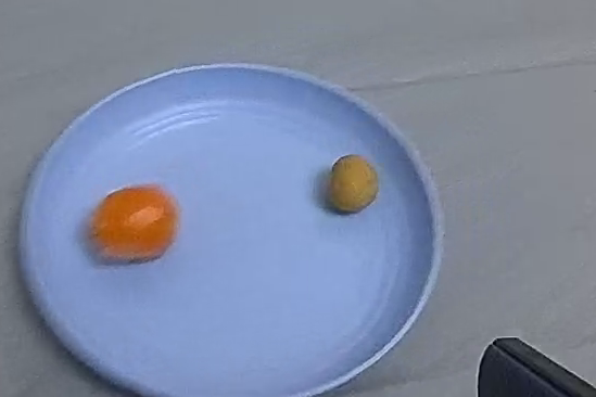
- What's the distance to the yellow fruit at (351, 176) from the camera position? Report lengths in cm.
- 39.7 centimetres
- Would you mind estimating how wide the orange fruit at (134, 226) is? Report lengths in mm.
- 41 millimetres
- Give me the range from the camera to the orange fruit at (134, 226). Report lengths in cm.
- 37.7 centimetres
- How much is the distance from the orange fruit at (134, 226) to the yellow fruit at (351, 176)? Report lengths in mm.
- 109 millimetres
